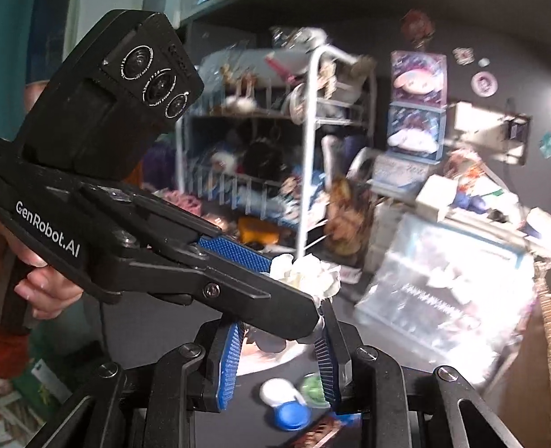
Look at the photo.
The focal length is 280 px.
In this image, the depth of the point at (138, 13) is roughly 3 in.
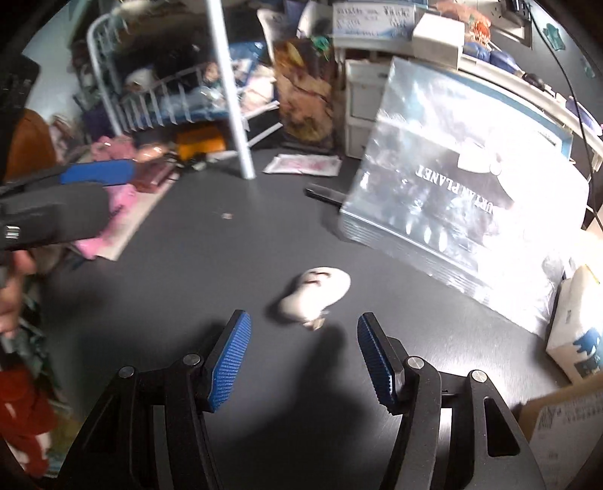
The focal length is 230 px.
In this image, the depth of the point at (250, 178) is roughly 10 in.
